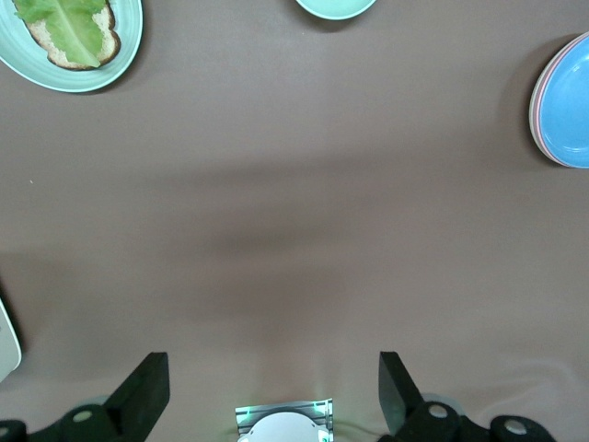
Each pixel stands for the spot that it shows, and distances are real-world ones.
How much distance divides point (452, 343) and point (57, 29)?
797mm

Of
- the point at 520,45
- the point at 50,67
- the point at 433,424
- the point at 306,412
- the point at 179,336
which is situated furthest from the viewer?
the point at 306,412

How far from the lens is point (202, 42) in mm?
476

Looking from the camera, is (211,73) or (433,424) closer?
(433,424)

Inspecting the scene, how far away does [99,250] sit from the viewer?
1.840 ft

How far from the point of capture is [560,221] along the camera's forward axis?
622mm

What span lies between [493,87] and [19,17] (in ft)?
2.090

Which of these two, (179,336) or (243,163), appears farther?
(179,336)

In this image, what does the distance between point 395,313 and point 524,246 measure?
25.8 cm

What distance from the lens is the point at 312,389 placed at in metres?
0.699

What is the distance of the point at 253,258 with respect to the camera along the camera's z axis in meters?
0.590

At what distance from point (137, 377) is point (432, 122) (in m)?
0.534

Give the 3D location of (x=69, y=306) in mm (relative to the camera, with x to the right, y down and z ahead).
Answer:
(-380, 135, 589)

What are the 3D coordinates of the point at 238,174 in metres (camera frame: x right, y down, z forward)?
(-0.088, -0.076, 0.539)

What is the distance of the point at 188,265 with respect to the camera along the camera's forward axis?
58.3cm

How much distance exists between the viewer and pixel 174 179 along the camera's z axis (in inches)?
21.00

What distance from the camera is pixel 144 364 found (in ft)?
0.449

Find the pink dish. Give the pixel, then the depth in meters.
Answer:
(536, 110), 0.528 meters
